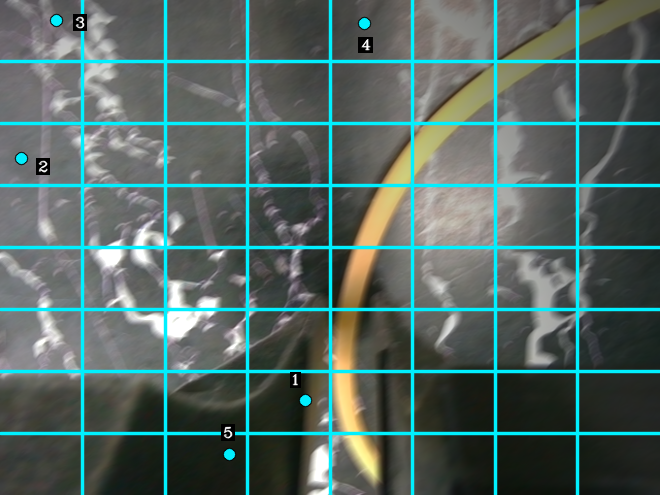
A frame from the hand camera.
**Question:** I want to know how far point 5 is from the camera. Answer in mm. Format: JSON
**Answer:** {"value_mm": 54}

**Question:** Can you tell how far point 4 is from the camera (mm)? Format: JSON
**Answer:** {"value_mm": 118}

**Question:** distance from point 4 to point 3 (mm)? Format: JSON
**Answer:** {"value_mm": 79}

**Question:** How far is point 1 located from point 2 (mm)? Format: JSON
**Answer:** {"value_mm": 108}

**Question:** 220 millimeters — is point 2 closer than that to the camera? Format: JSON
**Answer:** {"value": true}

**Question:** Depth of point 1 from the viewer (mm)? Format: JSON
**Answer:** {"value_mm": 100}

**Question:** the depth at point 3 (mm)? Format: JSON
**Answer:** {"value_mm": 121}

